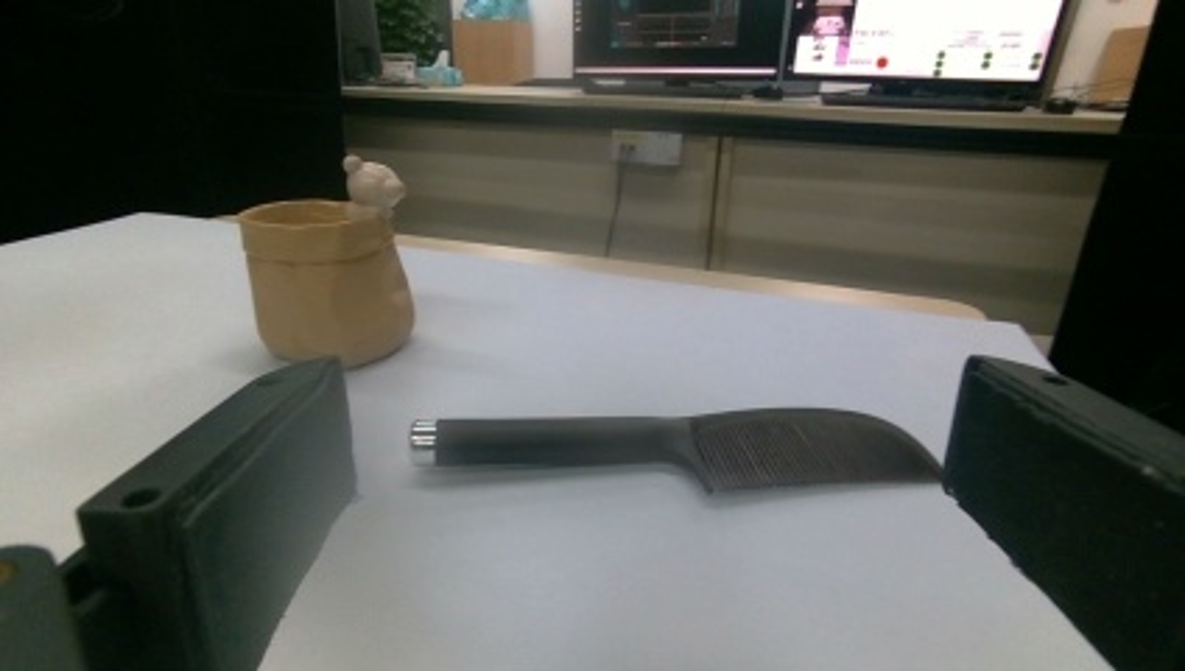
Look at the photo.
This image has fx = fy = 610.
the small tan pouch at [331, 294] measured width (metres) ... 0.079
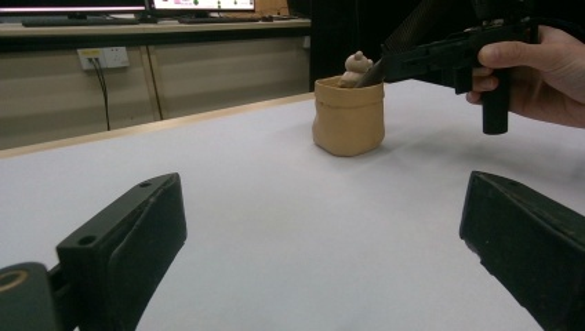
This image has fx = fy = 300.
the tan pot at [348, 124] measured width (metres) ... 0.074
